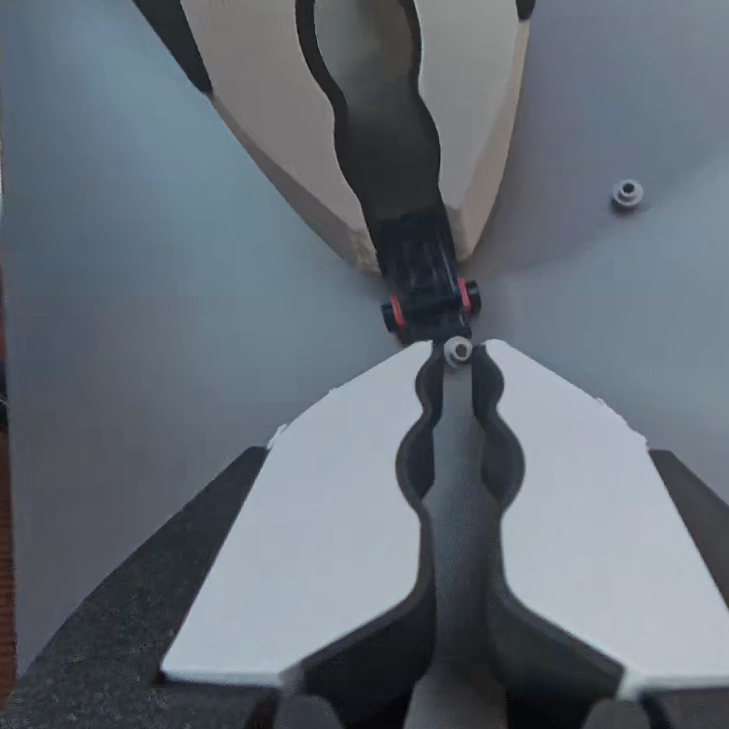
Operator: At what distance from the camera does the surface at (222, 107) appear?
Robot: Approximately 0.138 meters.
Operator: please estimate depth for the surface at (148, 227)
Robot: Around 0.199 meters.
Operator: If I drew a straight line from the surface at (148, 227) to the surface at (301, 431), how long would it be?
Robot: ~0.124 meters
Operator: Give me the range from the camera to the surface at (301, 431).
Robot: I'd say 0.100 meters.
